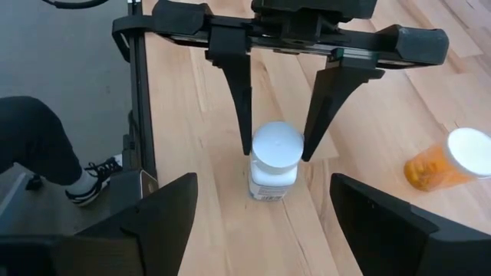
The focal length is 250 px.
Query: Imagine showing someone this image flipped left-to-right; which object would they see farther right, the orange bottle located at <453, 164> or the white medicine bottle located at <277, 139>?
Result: the white medicine bottle
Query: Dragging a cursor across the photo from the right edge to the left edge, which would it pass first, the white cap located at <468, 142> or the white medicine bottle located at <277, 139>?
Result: the white cap
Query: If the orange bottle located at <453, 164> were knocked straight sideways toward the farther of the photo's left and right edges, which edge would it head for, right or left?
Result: left
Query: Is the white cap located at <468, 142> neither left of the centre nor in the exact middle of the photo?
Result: yes
